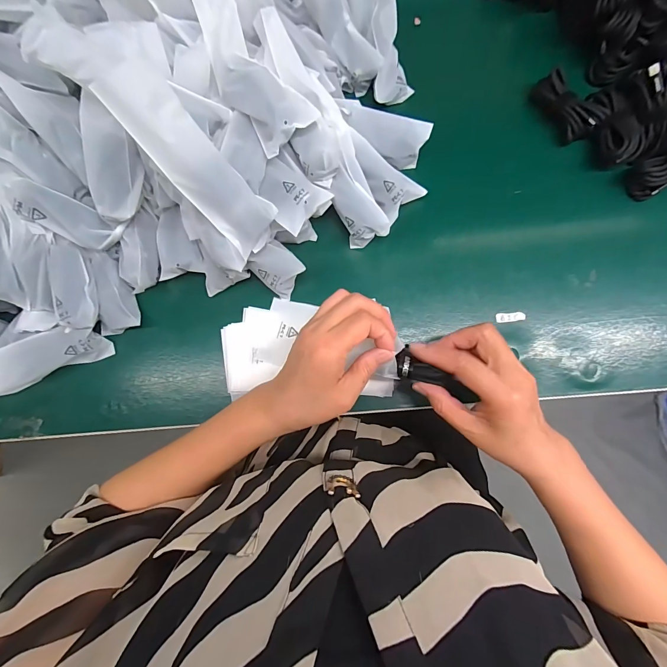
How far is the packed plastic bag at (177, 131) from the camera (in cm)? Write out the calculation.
Edge pixels: (90, 26), (259, 249)
True size ≈ 21.5 cm
Size in the image = √((259 − 90)² + (249 − 26)²) = 280 px
Focal length ≈ 340 px
Distance from the camera = focal length × true size / size in the image = 340 × 21.5 / 280 = 26.1 cm
